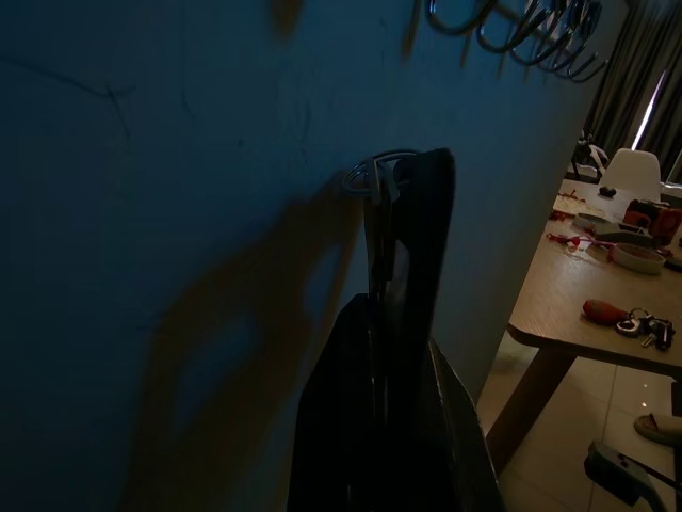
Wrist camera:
Operator: Measure the straight-line distance from point (117, 337) to the wall located at (160, 214). (in centimeters) Leave out the unit.
Robot: 2.4
Operator: Measure the straight-line distance from point (57, 224) to point (236, 296). (in centimeters) Leave out the unit.
Robot: 4.3
Operator: Measure the straight-line distance from point (240, 259) to point (444, 42). (in centimeters) Leave out the unit.
Robot: 9.4
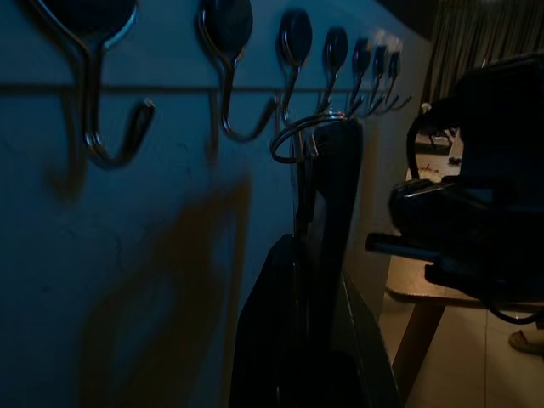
Operator: Measure the straight-line distance from point (64, 144) to point (420, 332). (in centimeters) Leave out the unit.
Robot: 67.7
Operator: Measure the straight-line distance from point (223, 154) to point (56, 226). (in centimeters) Leave out the unit.
Robot: 5.7
Operator: Measure the straight-line distance from point (345, 108) to point (90, 64). (in centimeters) Leave out the unit.
Robot: 15.7
